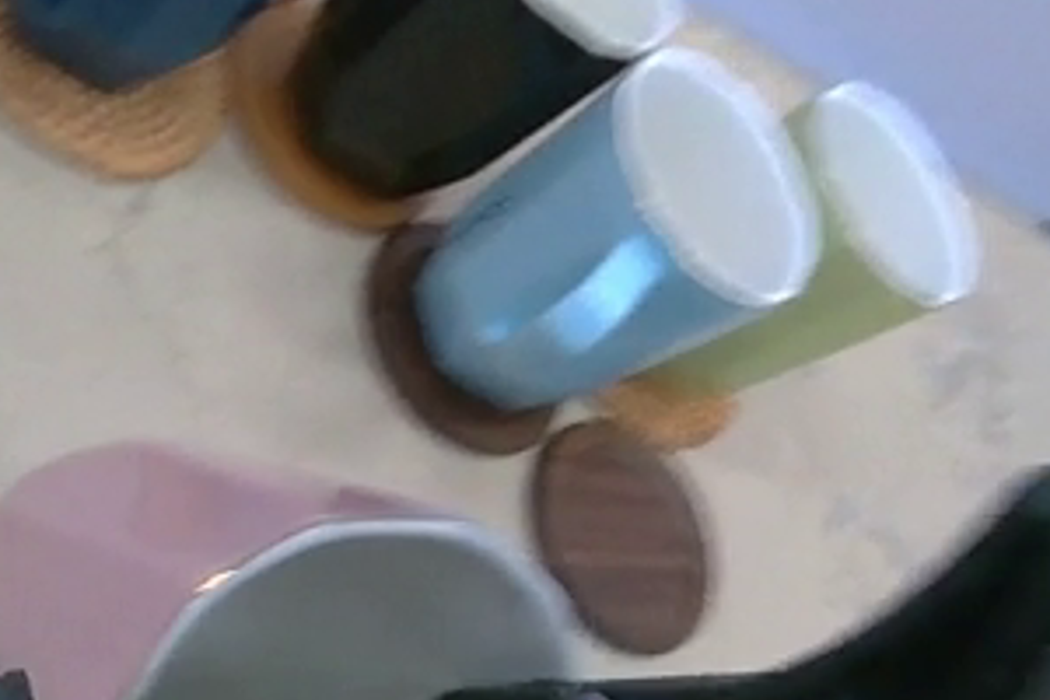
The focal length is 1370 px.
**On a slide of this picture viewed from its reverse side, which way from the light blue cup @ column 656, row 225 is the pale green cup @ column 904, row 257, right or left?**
Left

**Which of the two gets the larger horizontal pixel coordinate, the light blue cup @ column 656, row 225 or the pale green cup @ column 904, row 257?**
The pale green cup

